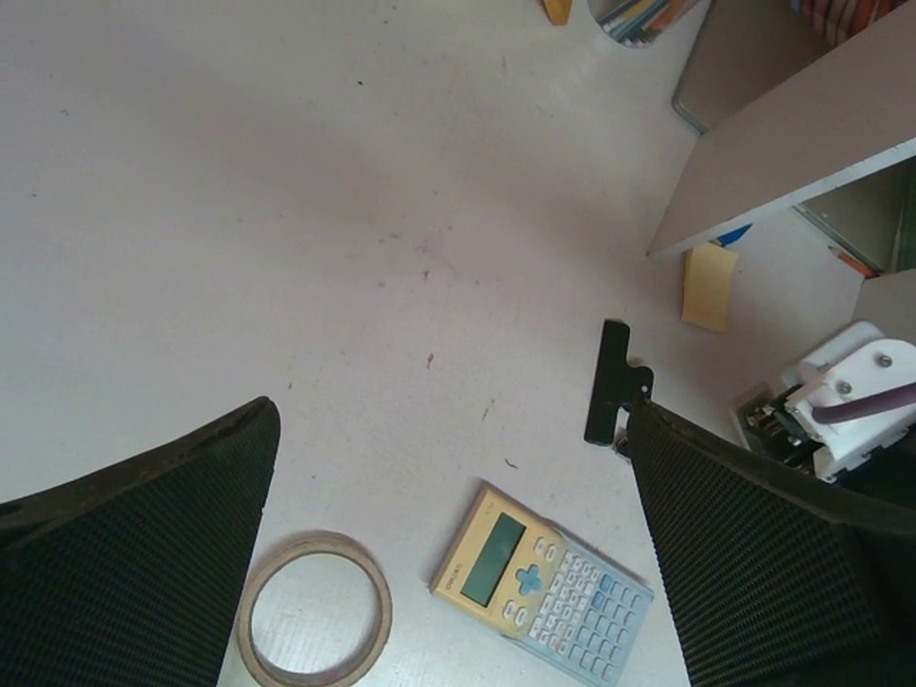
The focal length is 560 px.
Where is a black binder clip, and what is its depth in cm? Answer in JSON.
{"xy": [608, 379], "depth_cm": 44.7}
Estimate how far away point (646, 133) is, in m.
0.510
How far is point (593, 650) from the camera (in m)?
0.397
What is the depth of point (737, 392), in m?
0.502
